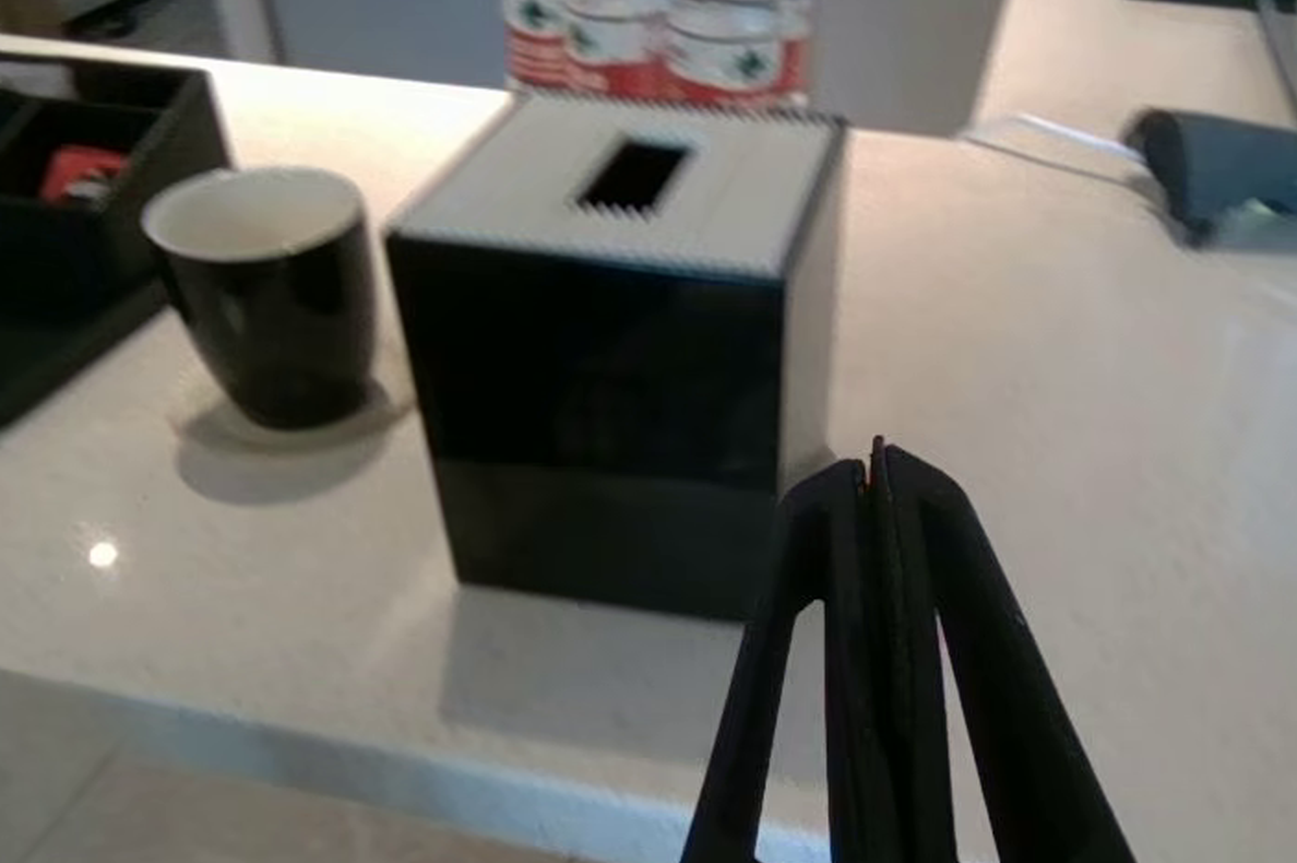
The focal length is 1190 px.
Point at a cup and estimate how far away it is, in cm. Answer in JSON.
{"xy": [273, 275], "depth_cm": 47.9}
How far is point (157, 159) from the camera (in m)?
0.611
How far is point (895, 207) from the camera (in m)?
0.690
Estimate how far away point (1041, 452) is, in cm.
52.1
